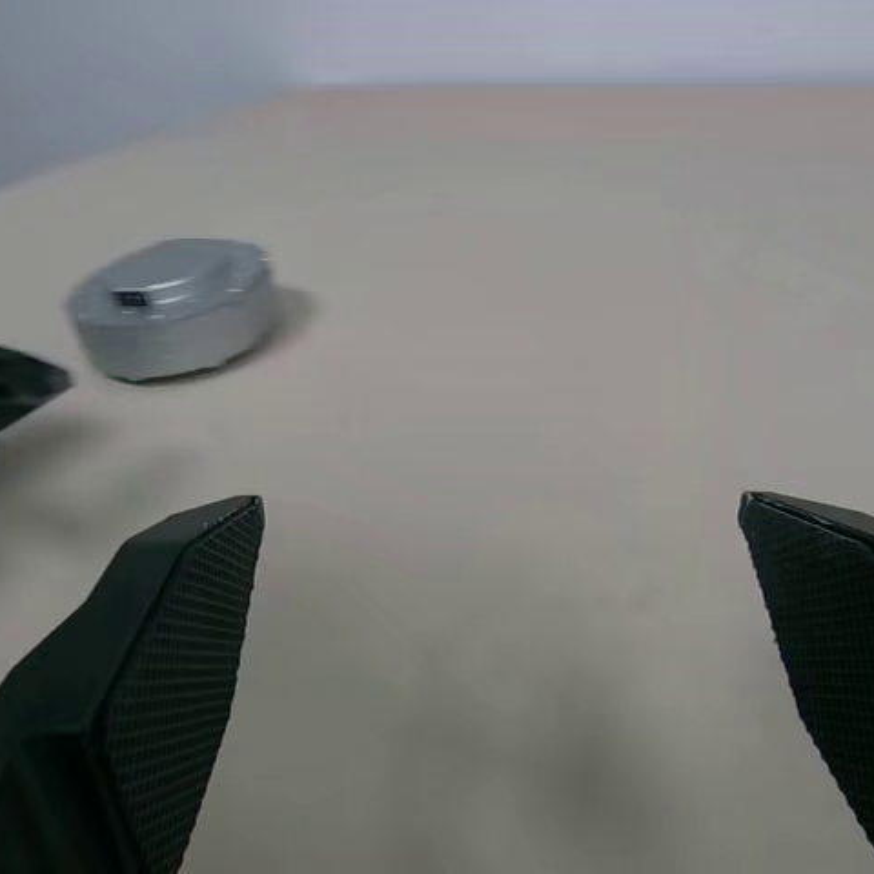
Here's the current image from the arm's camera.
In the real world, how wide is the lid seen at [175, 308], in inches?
3.4 in.
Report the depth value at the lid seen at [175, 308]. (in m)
0.301 m.
